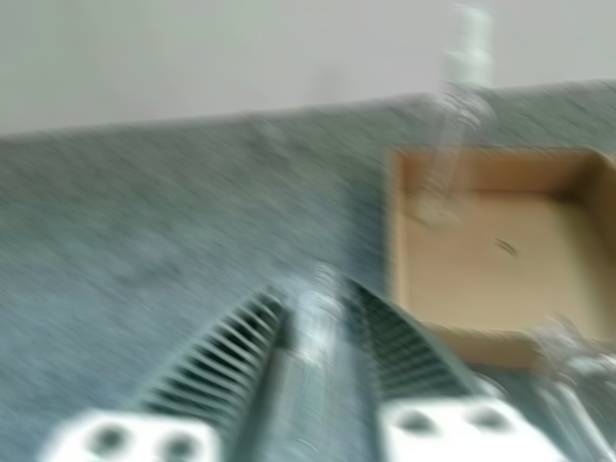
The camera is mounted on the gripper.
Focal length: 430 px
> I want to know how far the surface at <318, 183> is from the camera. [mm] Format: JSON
{"value_mm": 367}
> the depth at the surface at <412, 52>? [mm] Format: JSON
{"value_mm": 417}
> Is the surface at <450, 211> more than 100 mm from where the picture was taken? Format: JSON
{"value": true}
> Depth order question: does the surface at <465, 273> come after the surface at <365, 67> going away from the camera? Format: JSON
{"value": false}
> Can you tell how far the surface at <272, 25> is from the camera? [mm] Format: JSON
{"value_mm": 392}
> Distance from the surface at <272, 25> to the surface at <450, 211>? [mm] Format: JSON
{"value_mm": 229}
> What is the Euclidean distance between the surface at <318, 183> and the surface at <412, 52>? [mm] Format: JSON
{"value_mm": 166}
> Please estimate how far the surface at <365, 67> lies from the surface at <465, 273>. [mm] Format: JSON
{"value_mm": 233}
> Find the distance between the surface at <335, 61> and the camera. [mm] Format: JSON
{"value_mm": 417}
